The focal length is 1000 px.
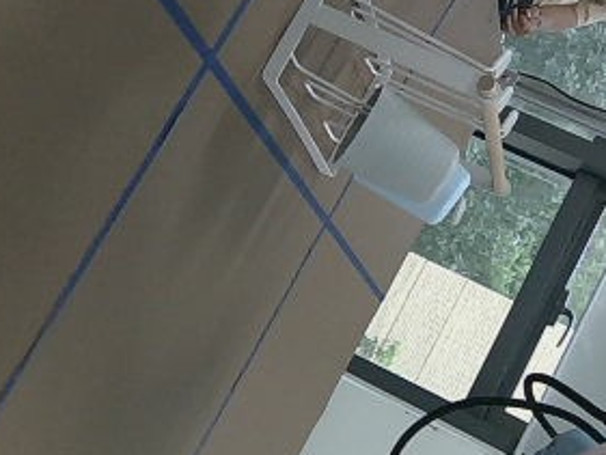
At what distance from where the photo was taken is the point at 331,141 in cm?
99.6

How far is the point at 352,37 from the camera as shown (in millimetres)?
798

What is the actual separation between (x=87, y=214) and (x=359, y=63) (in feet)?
1.261

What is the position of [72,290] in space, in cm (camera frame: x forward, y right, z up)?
(69.9, -15.1, -4.2)

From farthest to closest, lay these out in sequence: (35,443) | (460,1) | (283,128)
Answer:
(460,1)
(283,128)
(35,443)

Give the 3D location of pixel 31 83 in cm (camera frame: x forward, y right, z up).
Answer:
(57.2, -14.5, 7.8)

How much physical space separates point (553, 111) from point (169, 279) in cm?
85.0

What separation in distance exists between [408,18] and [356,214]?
247 millimetres

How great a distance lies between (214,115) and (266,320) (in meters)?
0.349

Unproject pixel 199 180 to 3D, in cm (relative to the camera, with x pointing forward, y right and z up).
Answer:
(79.3, -7.8, 3.6)

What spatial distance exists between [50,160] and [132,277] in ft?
0.553

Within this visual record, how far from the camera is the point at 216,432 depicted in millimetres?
1080

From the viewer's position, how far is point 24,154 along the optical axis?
23.33 inches

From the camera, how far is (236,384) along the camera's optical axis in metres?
1.071

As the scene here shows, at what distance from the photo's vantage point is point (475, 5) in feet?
4.027

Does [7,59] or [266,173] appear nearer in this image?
[7,59]

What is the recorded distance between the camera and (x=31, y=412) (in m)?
0.724

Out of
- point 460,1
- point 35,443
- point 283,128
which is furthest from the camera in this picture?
point 460,1

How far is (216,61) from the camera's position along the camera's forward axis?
2.418ft

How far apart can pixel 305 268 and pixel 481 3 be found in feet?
1.393

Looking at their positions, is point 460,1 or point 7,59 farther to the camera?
point 460,1

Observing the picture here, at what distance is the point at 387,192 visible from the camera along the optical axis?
0.818 meters
